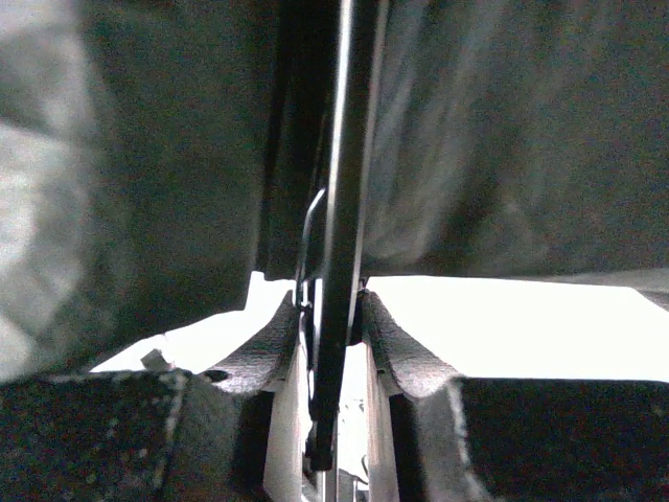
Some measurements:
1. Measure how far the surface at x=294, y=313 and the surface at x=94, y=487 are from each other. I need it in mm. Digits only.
84
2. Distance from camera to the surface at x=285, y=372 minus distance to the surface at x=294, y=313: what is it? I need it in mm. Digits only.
-34
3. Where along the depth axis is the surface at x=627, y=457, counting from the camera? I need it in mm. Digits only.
29
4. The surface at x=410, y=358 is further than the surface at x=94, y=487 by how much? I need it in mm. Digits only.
56
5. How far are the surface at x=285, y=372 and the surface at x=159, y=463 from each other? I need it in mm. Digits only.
49
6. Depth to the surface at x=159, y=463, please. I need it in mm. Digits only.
29
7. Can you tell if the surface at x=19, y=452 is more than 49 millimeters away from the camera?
No.
